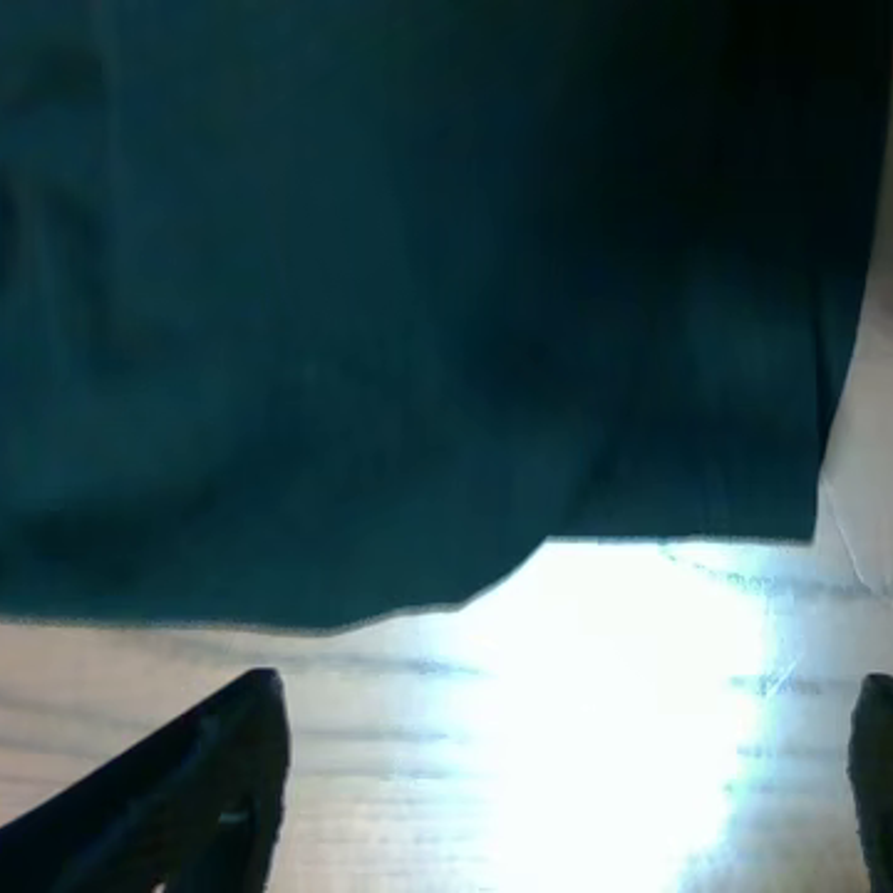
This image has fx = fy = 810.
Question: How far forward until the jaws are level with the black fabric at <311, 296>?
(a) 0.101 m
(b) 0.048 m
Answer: a

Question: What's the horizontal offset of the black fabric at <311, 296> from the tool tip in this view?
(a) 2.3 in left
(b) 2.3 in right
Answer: a

